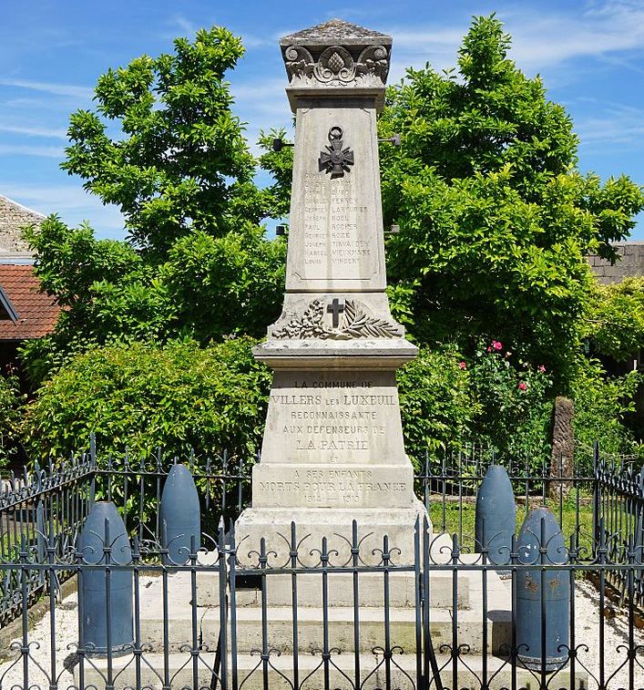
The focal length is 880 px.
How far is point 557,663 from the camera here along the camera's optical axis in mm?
5828

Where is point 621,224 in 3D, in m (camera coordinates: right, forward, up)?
(5.13, 15.05, 2.06)

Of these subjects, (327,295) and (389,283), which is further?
(389,283)

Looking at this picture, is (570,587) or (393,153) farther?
(393,153)

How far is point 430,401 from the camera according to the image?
35.7ft

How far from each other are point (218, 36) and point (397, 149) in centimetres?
337

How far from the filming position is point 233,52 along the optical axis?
1345 centimetres

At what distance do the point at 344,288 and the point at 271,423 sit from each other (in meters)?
1.24

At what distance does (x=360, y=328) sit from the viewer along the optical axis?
7.02 m

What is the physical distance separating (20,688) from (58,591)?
244cm

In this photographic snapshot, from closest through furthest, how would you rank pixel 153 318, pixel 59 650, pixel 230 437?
pixel 59 650 → pixel 230 437 → pixel 153 318

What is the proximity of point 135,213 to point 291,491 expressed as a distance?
319 inches

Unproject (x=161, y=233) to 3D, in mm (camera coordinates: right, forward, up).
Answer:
(-2503, 13719, 1735)

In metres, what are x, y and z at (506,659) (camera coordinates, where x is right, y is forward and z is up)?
(1.26, 6.01, -2.15)

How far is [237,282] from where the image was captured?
41.1ft

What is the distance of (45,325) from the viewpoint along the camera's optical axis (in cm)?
1576

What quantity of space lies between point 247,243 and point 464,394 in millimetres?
3930

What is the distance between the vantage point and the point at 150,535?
32.6 ft

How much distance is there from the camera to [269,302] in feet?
42.3

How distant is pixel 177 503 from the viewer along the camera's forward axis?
8.04m

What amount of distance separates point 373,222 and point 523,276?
20.7ft

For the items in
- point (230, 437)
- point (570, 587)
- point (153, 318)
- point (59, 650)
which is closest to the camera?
point (570, 587)

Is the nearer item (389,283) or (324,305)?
(324,305)
